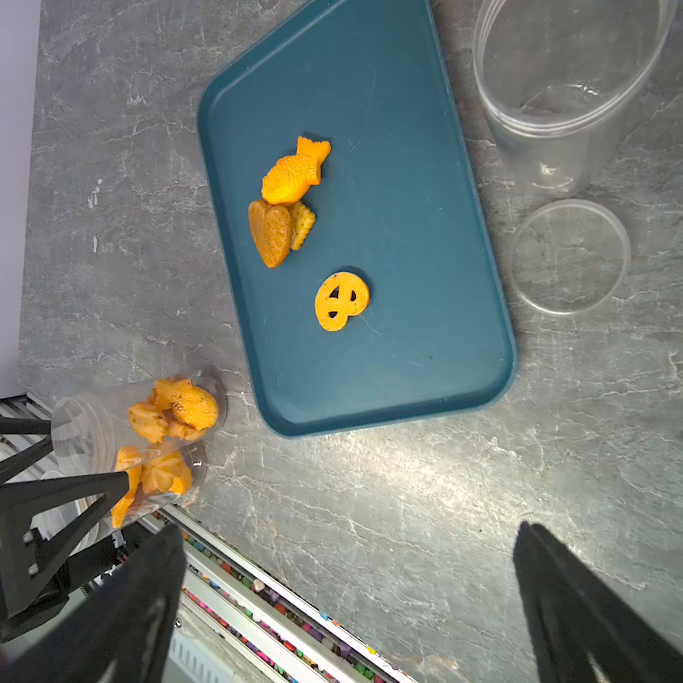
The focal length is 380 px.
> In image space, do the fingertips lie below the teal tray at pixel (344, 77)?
Yes
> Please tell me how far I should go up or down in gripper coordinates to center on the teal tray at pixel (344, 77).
Up: 4.7 inches
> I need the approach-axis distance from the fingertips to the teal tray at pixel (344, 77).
Around 11.2 inches
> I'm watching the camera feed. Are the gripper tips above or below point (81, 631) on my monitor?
Above
